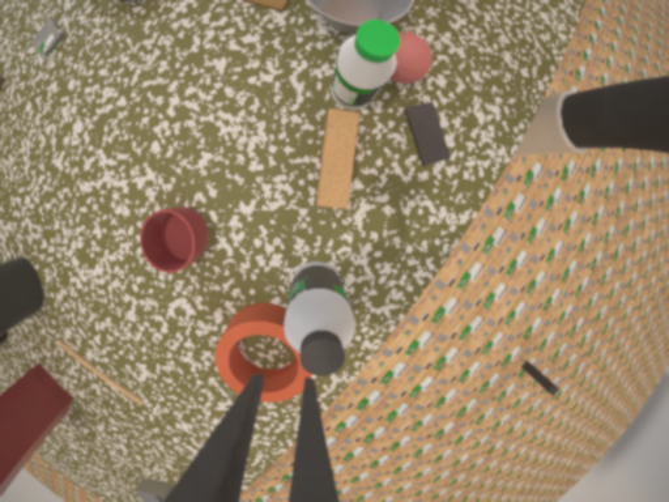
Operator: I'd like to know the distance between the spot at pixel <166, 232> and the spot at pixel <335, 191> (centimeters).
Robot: 19.4cm
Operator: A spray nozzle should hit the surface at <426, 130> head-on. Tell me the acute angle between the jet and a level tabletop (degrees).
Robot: 90 deg
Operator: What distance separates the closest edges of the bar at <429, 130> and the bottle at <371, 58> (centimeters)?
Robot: 3.5cm
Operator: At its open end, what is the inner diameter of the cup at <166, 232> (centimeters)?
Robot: 5.8cm
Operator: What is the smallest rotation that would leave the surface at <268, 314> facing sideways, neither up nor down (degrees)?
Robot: 0 deg
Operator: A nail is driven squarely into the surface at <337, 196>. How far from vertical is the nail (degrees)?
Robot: 0 deg
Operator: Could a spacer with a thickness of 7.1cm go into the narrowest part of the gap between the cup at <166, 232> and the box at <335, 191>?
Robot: yes
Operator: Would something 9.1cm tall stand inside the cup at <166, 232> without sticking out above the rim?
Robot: no
